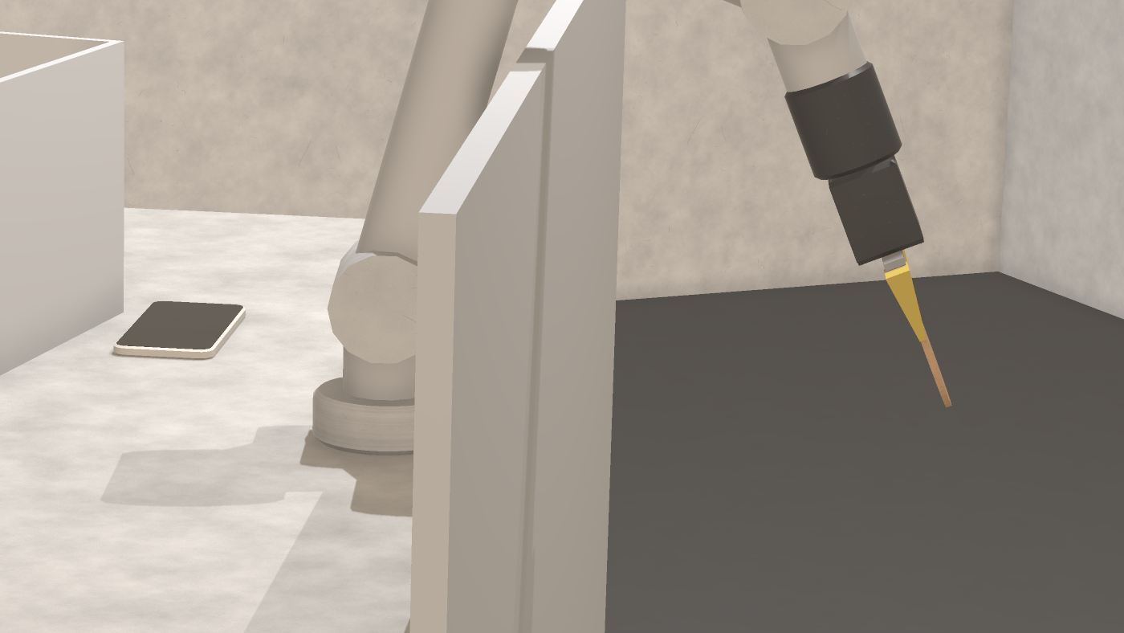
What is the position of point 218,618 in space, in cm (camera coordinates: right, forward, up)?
(-20.2, 208.3, -17.7)

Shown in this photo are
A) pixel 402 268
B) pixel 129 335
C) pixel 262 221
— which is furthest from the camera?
pixel 262 221

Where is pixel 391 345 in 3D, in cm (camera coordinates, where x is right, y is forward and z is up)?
(-11.7, 243.4, -2.0)

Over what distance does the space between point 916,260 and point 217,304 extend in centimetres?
412.3

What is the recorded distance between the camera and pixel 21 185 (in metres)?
2.64

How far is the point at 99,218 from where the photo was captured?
109.62 inches

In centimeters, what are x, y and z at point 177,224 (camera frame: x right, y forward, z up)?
(-34.7, 319.5, 8.3)

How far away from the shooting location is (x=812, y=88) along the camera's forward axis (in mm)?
2417

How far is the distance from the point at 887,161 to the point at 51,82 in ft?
2.17

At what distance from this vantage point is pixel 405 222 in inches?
95.56

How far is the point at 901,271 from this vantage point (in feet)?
7.83

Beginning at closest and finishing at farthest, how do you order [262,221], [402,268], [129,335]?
[402,268]
[129,335]
[262,221]

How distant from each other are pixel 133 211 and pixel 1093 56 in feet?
11.94

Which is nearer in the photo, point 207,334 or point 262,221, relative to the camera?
point 207,334

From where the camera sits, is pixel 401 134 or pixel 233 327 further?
pixel 233 327

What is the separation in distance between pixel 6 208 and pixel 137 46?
11.466 feet

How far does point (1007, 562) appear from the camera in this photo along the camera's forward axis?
5015mm

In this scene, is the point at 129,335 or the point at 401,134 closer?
the point at 401,134

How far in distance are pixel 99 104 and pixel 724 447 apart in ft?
9.54

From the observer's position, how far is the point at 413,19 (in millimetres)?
6289

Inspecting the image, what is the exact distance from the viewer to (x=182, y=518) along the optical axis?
7.488 feet

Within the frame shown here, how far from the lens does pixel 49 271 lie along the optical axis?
2702 millimetres

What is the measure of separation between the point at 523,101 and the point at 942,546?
2.96 m
